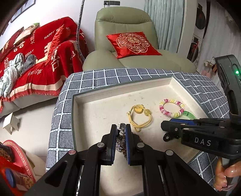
Query: the cream-lined tray @ (79,98) further than 20 in from cam
Yes or no?
Result: no
Query: checking depth order, the green armchair @ (135,60) or the point at (100,63) nearer the camera?
Result: the point at (100,63)
Query: How far is the point at (109,90) from where the picture was taken (inches)?
Result: 8.5 in
Query: Please report the distance between the lens and the red throw @ (45,72). (in inches)
Result: 21.8 in
Query: Which of these two is further from the camera: the point at (133,40), the point at (132,116)?
Result: the point at (133,40)
Query: If you stretched a string from the green armchair @ (135,60) straight to the red throw @ (45,72), how long would it be (inches)?
Result: 29.4 in
Query: Can you tell if the point at (75,55) is more than 50 in away from the camera? Yes or no?
Result: no
